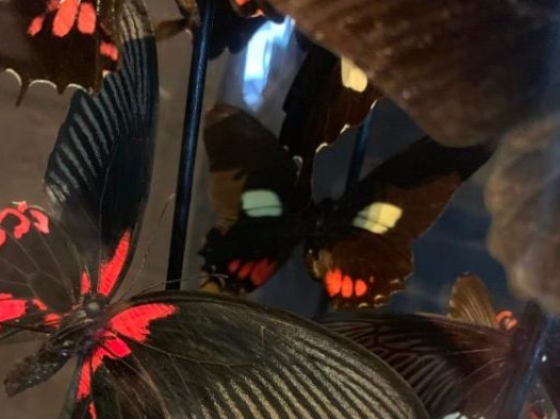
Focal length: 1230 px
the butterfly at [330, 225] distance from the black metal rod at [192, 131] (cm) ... 5.7
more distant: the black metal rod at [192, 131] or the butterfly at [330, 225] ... butterfly
